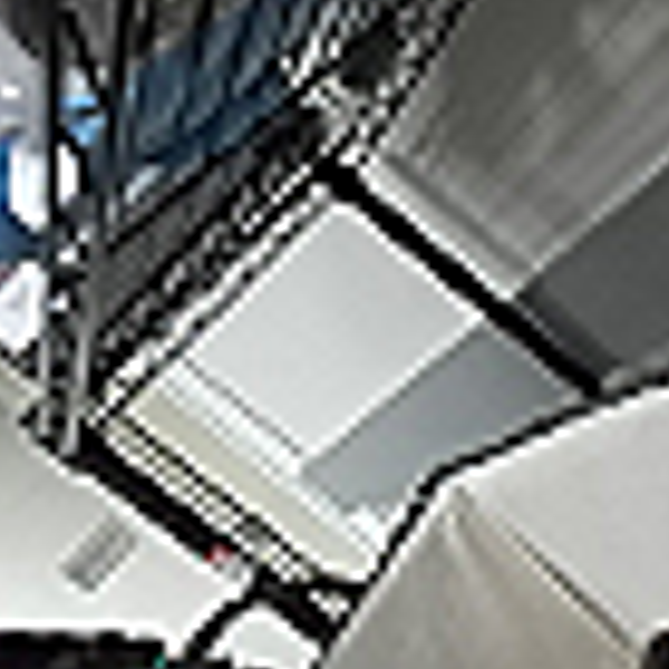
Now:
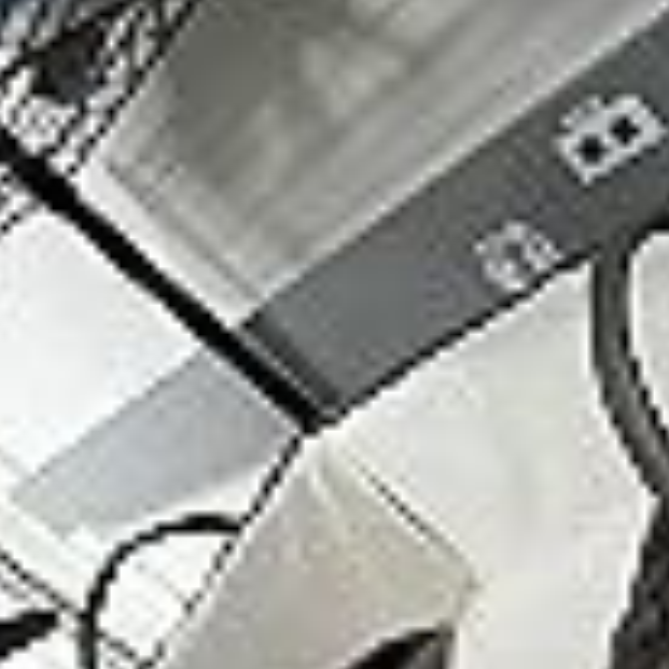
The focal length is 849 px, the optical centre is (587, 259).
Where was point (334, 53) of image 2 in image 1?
[607, 12]
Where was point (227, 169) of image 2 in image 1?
[499, 146]
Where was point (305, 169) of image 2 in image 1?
[578, 136]
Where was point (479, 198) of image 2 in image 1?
out of view
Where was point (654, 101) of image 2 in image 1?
out of view
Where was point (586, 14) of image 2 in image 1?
out of view
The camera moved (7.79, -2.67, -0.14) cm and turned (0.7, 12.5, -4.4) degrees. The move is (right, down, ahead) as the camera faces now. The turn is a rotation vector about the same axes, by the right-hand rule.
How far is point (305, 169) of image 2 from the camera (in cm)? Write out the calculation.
In image 1: (578, 136)
Lens distortion: small
Without the rotation = (578, 136) rotated by (-0.7, -12.5, 4.4) degrees = (399, 136)
Disparity in x = 399 − 305 = 94 px
Pixels from centre = 399 − 587 = -188 px
Depth = (focal length × move right − pixels from centre × move ahead) / disparity = (849 × 7.79 − (-188) × (-0.14)) / 94 = (6613.71 − 26.32) / 94 = 6587.39 / 94 = 70.1 cm
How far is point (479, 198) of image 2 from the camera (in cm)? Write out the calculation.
In image 1: out of view, so can't triangulate
Depth by eye ≈ 57.5 cm
